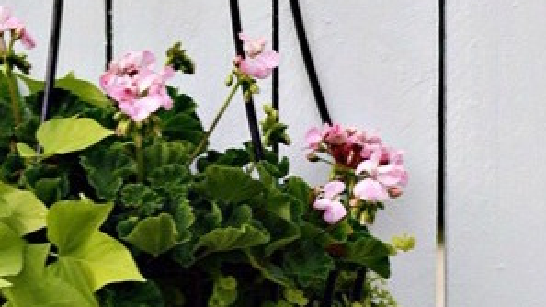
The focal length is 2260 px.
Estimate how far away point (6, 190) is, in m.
1.654
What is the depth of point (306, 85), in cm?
189.0
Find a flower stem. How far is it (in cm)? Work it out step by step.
Pixel: (216, 120)
Endpoints: (190, 162), (239, 78)
Apparent span = √((239 - 190)² + (162 - 78)²) = 97 px
Physical span ≈ 7.4 cm
Distance = focal length × physical span / apparent span = 2260 × 7.4 / 97 = 172.4 cm
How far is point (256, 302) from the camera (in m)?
1.704
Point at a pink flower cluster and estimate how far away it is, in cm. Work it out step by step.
Pixel: (355, 170)
Endpoints: (306, 136), (396, 195)
Apparent span = √((396 - 306)² + (195 - 136)²) = 108 px
Physical span ≈ 8.3 cm
Distance = focal length × physical span / apparent span = 2260 × 8.3 / 108 = 173.7 cm
